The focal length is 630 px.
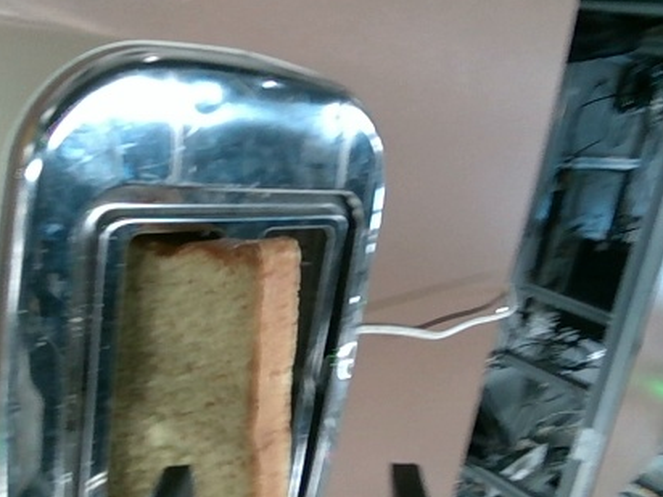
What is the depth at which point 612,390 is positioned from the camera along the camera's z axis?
1.323 metres

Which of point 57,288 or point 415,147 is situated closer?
point 57,288

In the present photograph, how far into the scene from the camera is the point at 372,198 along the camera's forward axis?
255mm

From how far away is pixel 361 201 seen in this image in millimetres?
250

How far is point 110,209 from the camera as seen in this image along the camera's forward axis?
0.575ft

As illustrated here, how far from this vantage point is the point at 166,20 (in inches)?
14.22

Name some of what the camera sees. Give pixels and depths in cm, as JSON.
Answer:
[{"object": "bread", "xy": [210, 401], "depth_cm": 19.3}]

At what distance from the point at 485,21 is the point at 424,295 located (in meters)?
0.269

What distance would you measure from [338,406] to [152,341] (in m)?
0.109

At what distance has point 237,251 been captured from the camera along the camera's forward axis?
0.593 ft

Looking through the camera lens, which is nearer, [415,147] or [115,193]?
[115,193]

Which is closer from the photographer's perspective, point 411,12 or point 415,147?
point 411,12

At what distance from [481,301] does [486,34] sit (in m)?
0.305

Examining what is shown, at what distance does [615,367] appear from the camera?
1.311m

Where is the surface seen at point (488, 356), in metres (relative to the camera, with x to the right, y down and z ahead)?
(0.200, 0.138, 0.789)

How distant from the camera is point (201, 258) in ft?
0.619

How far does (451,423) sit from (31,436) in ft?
2.162

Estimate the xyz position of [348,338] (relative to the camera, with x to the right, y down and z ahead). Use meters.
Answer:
(0.007, 0.040, 0.272)
